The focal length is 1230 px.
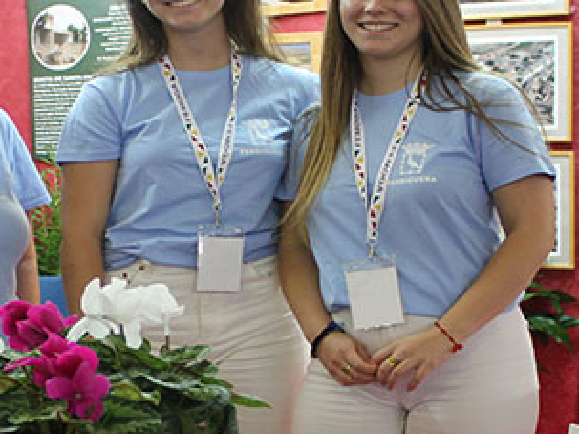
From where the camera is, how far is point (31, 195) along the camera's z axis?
7.62ft

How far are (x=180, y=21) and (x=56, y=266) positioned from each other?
2.57 metres

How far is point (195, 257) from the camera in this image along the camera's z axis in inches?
88.3

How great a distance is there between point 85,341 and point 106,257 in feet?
2.93

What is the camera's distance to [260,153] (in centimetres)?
226

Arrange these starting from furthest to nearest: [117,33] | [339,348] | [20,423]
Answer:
[117,33], [339,348], [20,423]

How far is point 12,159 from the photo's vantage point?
7.32 feet

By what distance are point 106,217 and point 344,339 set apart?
52 centimetres

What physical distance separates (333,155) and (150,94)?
1.21ft

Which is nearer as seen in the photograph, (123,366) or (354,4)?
(123,366)

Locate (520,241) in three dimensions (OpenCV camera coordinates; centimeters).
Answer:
(39, 5, 215)

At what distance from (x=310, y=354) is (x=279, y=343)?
62 mm

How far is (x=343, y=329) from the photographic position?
218cm

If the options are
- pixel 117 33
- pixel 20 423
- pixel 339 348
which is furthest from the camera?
pixel 117 33

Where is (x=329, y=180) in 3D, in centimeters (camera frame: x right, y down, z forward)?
(7, -6, 219)

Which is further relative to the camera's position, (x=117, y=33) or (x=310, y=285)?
(x=117, y=33)

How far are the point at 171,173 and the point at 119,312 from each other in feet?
2.91

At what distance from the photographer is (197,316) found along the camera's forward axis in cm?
222

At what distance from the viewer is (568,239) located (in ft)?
14.6

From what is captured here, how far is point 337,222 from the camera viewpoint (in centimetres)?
219

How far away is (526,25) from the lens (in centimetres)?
449

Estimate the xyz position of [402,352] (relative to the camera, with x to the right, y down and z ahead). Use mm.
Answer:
(185, 227, 2072)

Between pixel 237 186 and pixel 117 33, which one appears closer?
pixel 237 186
